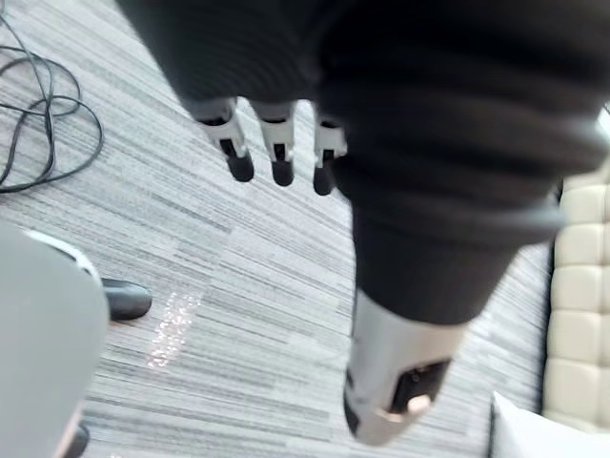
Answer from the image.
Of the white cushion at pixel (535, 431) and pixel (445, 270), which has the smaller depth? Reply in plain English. Looking at the white cushion at pixel (535, 431) and pixel (445, 270), the camera sits closer to pixel (445, 270).
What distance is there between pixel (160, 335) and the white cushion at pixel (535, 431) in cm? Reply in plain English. The white cushion at pixel (535, 431) lies at a distance from pixel (160, 335) of about 113.7 centimeters.
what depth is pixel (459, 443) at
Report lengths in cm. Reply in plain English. The camera is separated from pixel (459, 443) by 87.8 centimeters.
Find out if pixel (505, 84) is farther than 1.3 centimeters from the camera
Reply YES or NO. YES.
